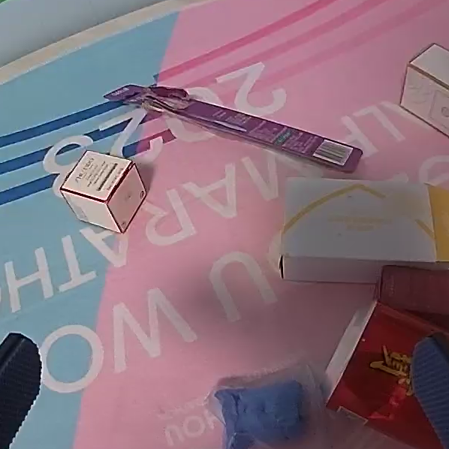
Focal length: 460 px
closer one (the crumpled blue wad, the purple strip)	The crumpled blue wad.
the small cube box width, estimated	62 mm.
